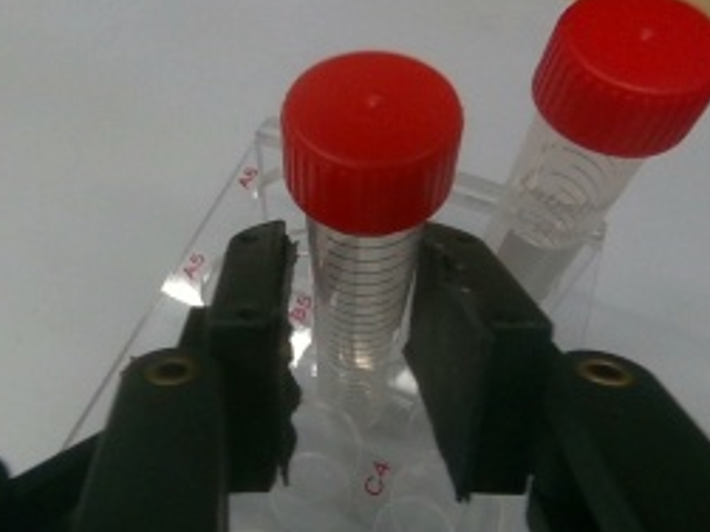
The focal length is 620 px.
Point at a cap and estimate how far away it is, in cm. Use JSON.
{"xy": [371, 108], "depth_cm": 6.0}
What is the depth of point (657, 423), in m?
0.061
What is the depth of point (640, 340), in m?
0.187
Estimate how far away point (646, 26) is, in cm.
7.5
